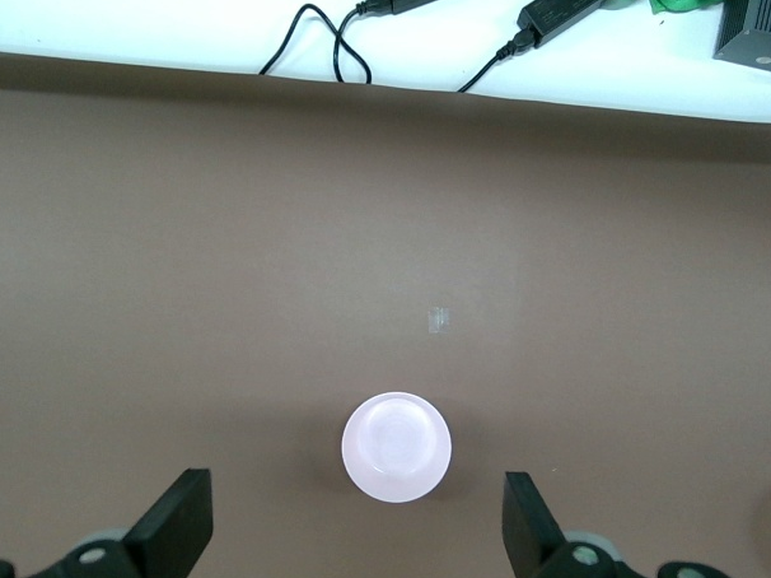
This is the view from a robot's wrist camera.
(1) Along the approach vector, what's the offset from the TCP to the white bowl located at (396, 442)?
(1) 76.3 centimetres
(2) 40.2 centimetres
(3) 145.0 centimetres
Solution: 2
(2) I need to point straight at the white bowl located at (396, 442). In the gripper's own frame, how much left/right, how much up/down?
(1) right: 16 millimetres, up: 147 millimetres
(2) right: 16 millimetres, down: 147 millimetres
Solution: 2
